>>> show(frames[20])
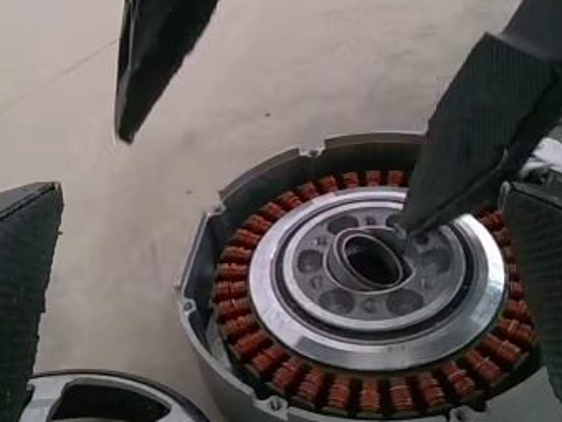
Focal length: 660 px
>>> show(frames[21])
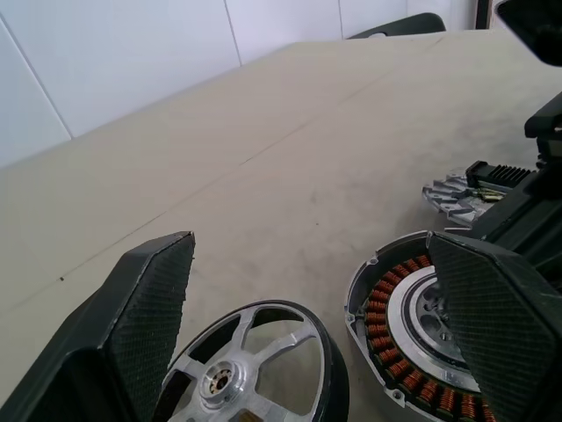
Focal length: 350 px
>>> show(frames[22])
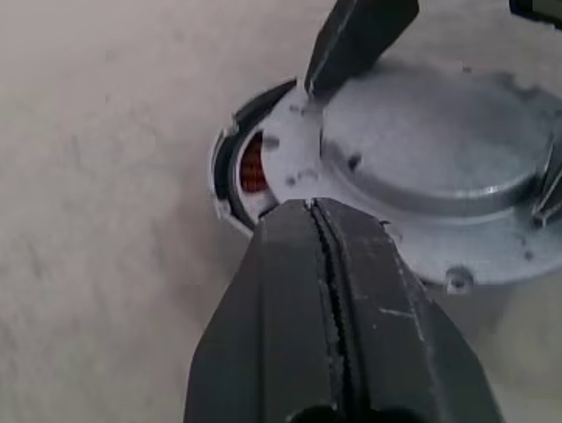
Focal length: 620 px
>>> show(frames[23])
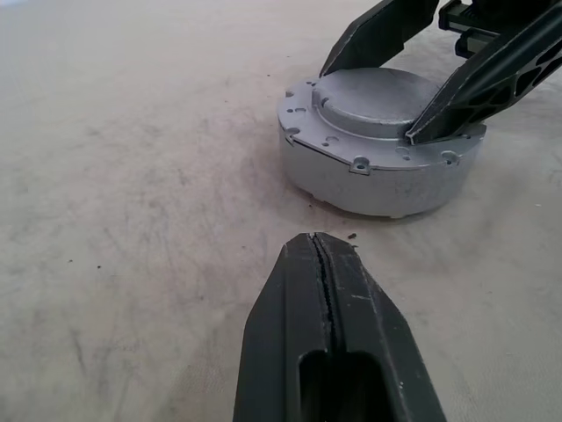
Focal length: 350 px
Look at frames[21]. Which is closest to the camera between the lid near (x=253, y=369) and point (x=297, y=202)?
The lid near (x=253, y=369).
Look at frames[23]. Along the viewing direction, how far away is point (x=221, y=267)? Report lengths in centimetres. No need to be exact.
Looks like 12 centimeters.
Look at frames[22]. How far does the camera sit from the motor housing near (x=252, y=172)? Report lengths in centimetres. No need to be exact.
17 centimeters or so.
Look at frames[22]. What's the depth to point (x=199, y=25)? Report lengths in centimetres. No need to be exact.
It's 28 centimeters away.
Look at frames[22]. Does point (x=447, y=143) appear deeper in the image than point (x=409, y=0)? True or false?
False.
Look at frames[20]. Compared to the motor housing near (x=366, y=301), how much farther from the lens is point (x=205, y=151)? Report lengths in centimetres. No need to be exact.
Close to 10 centimeters.
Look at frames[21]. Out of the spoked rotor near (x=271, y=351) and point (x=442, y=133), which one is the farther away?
Point (x=442, y=133) is further away.
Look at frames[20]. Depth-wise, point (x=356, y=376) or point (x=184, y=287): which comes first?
That's point (x=356, y=376).
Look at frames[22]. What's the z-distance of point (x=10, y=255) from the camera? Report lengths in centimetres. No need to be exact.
19 centimeters.
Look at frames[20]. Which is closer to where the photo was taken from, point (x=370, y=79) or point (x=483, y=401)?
point (x=483, y=401)
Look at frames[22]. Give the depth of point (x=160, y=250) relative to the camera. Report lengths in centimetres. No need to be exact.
It's 19 centimeters away.
